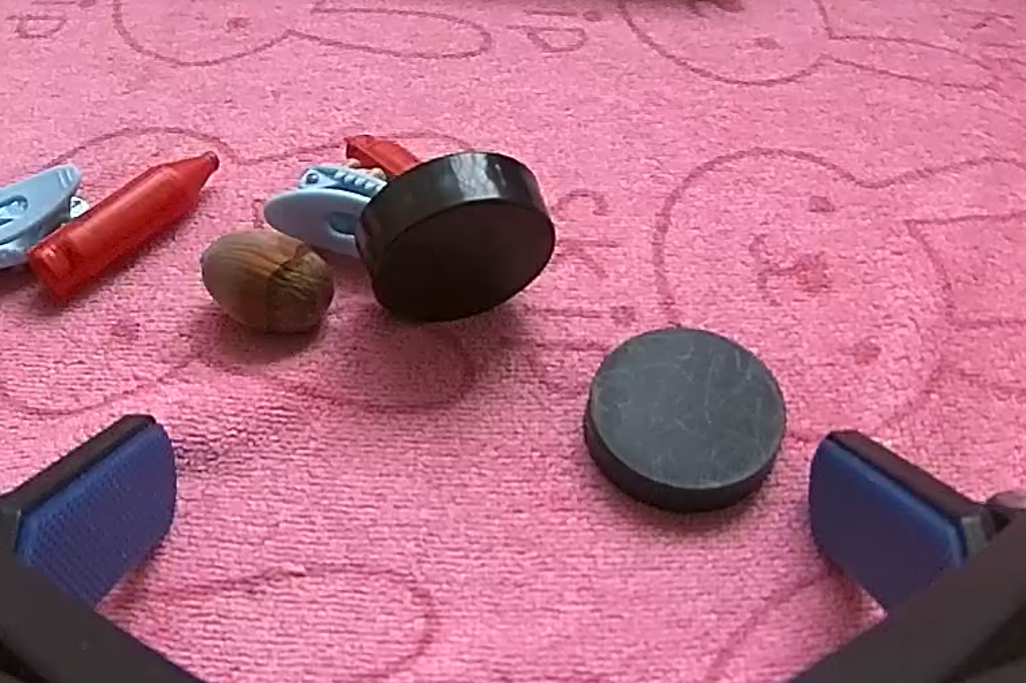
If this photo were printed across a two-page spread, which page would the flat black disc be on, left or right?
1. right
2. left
1
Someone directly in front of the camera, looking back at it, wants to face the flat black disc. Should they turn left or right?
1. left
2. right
1
